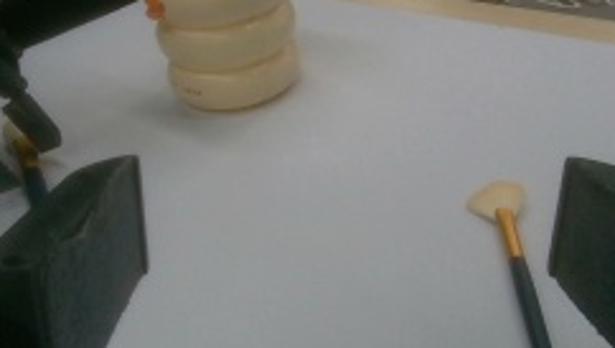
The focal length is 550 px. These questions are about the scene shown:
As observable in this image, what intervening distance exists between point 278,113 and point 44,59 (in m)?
0.274

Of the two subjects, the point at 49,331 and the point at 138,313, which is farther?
the point at 138,313

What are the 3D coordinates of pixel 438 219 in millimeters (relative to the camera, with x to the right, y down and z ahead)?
(67, 23, 288)

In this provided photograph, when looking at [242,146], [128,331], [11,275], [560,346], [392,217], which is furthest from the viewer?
[242,146]

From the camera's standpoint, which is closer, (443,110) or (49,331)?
(49,331)

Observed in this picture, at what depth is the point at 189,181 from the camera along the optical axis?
0.341m

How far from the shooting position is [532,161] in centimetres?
31.7

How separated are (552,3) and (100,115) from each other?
219.8 cm

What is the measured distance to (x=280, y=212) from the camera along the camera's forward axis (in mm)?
308

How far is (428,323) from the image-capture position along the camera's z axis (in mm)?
237

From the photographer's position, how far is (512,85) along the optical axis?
391 mm

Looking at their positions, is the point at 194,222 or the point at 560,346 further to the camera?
the point at 194,222

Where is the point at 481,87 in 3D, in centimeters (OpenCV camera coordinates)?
(12.4, -6.2, 39.3)

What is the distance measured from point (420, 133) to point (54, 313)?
30.9 centimetres

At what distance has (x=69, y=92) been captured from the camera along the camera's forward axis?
460mm

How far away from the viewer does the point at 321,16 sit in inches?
21.02

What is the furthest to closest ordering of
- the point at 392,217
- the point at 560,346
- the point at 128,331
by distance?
the point at 392,217, the point at 128,331, the point at 560,346

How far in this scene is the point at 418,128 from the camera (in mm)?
359

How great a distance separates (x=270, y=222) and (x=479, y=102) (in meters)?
0.173

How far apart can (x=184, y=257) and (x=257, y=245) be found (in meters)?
0.039

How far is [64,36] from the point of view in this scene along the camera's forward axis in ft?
1.863

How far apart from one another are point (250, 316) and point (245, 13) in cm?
20.2

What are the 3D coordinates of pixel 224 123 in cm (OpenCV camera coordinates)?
(-5.9, -3.6, 39.2)
